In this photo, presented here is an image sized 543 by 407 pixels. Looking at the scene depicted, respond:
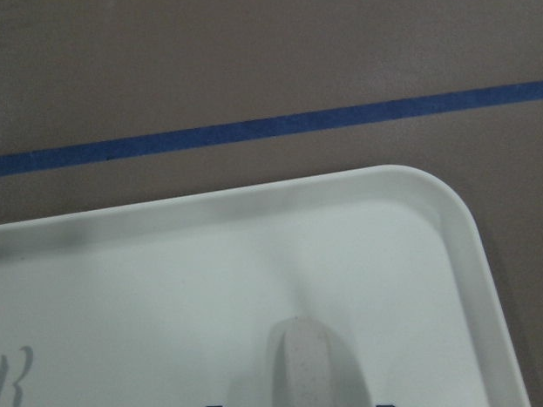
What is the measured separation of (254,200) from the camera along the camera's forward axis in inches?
6.73

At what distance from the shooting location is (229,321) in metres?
0.165

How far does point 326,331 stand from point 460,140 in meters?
0.107

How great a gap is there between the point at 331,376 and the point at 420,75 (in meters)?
0.145

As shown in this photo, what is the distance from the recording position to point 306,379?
0.516ft

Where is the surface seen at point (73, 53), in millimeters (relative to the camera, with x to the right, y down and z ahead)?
(-98, -74, 201)

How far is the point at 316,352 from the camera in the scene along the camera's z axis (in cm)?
16.0

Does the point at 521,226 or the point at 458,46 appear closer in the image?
the point at 521,226

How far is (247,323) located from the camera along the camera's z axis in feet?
0.540

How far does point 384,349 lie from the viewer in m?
0.162

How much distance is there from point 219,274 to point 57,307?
67mm

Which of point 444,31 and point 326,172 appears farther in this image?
point 444,31

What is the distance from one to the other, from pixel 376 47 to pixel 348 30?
0.017m

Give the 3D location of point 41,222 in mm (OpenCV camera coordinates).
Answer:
(-94, 8, 165)

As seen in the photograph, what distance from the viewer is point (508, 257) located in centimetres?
17.4

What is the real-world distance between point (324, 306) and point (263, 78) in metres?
0.110

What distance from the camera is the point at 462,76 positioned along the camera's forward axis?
0.652 feet

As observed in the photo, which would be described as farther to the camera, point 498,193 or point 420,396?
point 498,193

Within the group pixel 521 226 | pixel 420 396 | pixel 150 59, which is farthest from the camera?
pixel 150 59

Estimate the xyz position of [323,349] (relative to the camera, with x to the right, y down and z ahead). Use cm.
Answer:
(2.1, 5.8, 16.1)

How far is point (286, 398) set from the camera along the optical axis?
0.157 metres

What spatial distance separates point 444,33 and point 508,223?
100mm

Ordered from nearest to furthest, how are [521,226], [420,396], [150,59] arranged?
[420,396] → [521,226] → [150,59]
